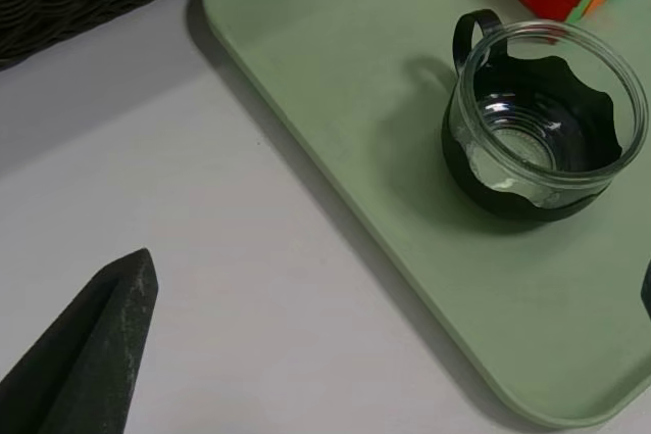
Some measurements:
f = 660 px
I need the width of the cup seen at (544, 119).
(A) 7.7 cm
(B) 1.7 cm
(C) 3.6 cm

A

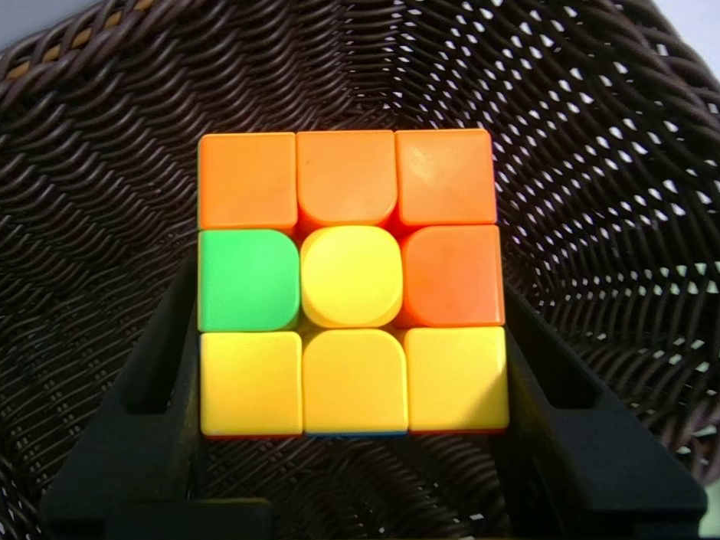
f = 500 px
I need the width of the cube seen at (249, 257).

2.0 cm

